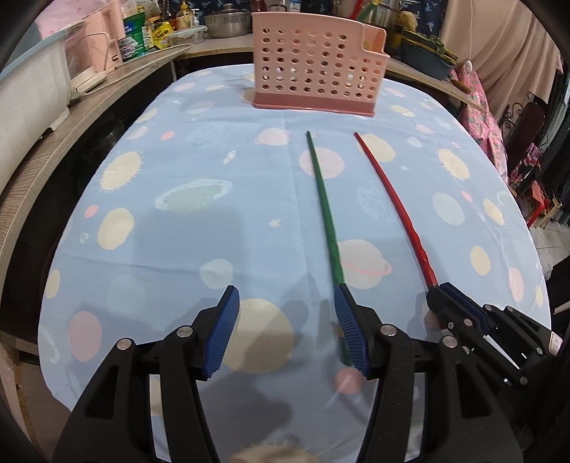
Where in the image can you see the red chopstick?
(398,204)

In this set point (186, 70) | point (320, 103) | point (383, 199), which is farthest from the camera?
point (186, 70)

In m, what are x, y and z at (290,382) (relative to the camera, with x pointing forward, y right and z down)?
(0.113, 0.003, 0.095)

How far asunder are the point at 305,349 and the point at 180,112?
348 mm

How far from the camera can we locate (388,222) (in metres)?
0.181

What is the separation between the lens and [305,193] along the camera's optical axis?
0.193 metres

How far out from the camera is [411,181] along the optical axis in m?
0.212

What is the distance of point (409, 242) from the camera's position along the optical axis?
17.2 cm

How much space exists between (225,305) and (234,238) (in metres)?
0.075

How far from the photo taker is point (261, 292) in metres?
0.145

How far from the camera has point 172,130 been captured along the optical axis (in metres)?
0.246

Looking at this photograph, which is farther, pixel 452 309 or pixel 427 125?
pixel 427 125

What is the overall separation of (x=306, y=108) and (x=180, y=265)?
0.257 meters

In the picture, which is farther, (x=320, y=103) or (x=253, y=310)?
(x=320, y=103)

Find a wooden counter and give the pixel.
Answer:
[39,171]

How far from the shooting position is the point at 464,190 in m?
0.216

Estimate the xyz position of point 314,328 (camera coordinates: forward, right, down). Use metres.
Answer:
(0.133, 0.019, 0.064)

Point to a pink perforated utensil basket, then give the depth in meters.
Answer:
(316,67), 0.223 meters

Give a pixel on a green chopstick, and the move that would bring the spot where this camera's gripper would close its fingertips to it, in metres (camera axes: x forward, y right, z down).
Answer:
(322, 199), offset (0.058, 0.032, -0.062)

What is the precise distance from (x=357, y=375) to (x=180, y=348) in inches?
4.43

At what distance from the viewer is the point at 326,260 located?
0.159 m

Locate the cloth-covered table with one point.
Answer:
(171, 249)
